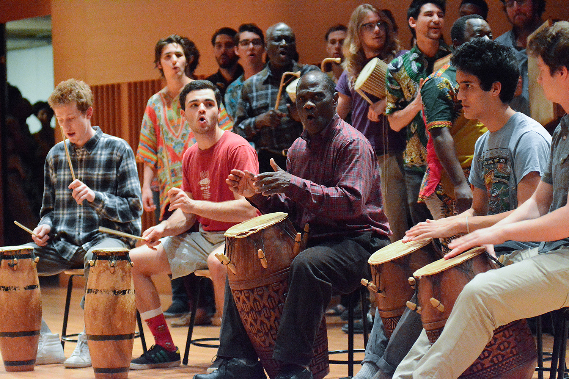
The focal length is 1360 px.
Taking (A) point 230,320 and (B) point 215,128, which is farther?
(B) point 215,128

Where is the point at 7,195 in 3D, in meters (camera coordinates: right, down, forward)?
(-2.96, 0.06, 14.53)

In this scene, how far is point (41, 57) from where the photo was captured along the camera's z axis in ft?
48.1

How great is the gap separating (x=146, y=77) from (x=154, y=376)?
20.8 feet

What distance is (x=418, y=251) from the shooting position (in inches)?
201

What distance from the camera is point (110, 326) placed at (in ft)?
20.7

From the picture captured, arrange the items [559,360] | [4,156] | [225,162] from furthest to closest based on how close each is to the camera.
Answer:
1. [4,156]
2. [225,162]
3. [559,360]

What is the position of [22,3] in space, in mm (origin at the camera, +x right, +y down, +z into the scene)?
(-2690, -1907, 13984)

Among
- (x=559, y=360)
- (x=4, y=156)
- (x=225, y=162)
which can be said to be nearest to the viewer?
(x=559, y=360)

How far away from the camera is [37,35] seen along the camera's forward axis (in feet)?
48.2

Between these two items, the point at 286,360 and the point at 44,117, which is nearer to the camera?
the point at 286,360

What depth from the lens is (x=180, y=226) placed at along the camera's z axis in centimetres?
728

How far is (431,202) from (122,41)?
6.55 metres

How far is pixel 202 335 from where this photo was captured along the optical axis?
29.0ft

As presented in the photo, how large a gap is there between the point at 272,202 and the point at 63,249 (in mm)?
1959

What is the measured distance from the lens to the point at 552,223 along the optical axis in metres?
4.36

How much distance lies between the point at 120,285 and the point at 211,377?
0.88 m

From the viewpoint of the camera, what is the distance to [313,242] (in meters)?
5.84

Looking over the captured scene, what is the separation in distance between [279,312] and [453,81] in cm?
182

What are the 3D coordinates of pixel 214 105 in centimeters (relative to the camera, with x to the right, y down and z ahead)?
(-38, -45, 734)

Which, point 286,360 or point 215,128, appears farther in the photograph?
point 215,128

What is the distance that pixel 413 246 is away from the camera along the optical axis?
5.14 m

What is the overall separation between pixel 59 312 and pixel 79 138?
3.47m
